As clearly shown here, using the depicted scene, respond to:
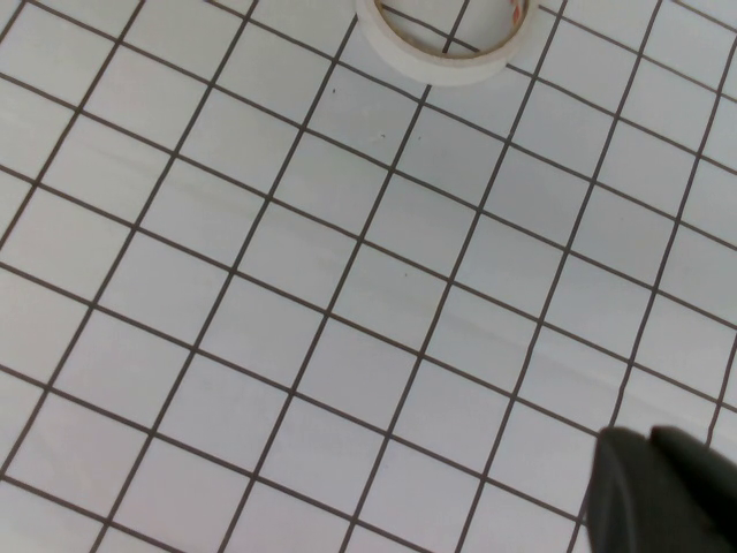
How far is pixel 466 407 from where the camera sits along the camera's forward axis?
33.1 centimetres

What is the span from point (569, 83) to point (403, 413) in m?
0.194

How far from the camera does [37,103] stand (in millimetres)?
326

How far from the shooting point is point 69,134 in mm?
326

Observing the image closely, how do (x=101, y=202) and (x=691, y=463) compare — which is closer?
(x=691, y=463)

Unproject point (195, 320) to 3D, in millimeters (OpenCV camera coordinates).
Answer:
(-75, 17, 319)

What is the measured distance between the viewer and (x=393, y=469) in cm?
32.1

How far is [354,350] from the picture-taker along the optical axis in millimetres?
328

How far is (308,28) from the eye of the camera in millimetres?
353

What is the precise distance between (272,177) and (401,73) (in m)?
0.087

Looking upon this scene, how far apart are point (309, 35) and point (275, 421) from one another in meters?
0.192

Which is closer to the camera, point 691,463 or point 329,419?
point 691,463

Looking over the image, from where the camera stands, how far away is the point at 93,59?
0.333 meters

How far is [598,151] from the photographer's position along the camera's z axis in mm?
364

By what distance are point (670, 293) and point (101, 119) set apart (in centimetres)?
29.2

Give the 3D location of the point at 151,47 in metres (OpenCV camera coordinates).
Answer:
(-0.100, -0.114, 0.339)

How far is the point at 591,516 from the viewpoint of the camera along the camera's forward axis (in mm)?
115

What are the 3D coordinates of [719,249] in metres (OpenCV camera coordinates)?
(0.187, -0.018, 0.365)

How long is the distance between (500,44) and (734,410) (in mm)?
217

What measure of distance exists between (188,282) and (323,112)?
10.7 cm

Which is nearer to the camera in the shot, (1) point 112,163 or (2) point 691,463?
(2) point 691,463
